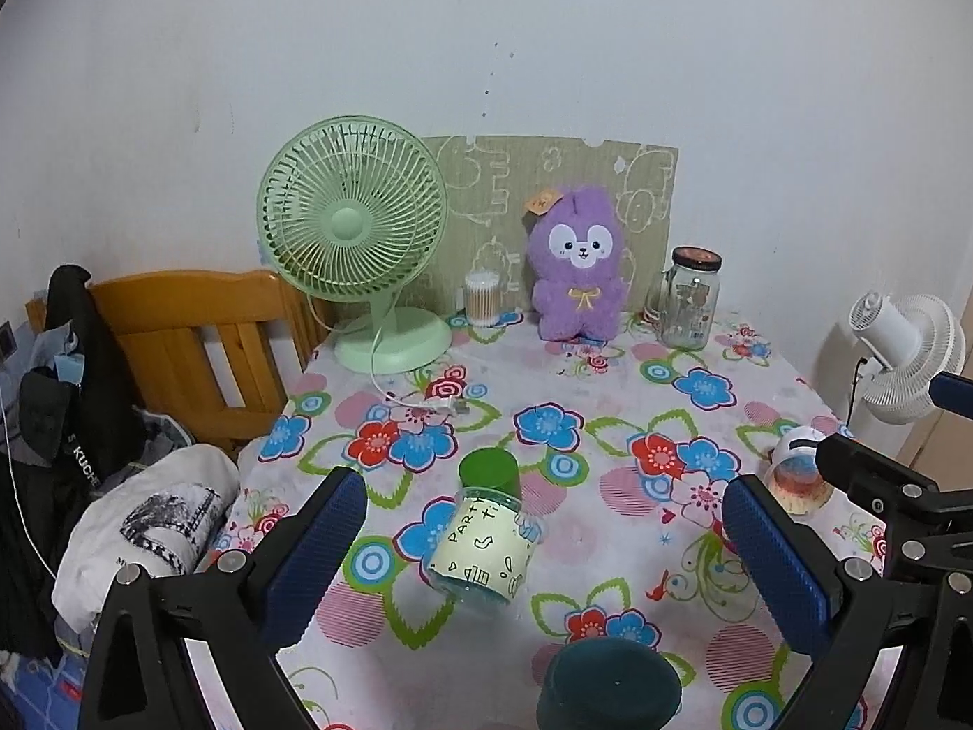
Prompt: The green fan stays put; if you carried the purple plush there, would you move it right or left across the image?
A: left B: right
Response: A: left

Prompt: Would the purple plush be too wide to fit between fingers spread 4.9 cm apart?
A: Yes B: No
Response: A: Yes

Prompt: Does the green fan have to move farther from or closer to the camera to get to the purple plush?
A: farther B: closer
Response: A: farther

